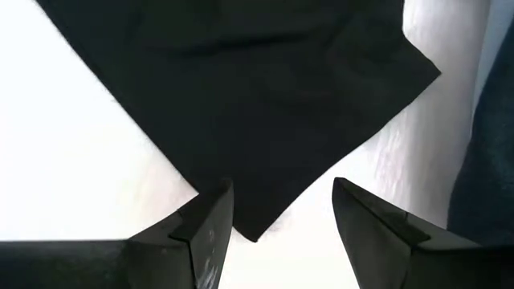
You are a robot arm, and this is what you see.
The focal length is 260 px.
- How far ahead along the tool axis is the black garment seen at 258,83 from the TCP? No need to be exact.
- 4in.
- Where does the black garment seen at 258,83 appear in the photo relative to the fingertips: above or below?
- Above.
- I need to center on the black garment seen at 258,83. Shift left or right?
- Left.
